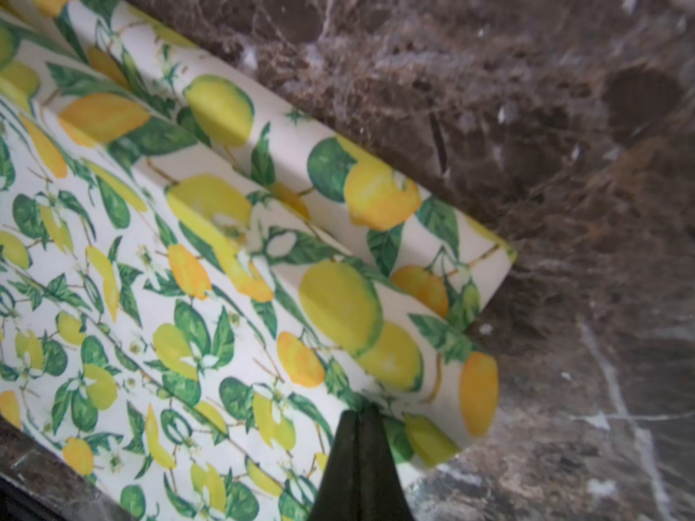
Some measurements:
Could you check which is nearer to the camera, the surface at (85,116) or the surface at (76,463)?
The surface at (85,116)

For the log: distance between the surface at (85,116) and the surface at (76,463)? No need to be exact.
0.18 meters

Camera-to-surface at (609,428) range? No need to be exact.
0.09 meters

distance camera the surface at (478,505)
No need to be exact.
0.12 meters

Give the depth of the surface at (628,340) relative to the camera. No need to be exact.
0.08 meters

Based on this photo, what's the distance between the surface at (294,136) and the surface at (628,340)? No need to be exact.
0.12 meters

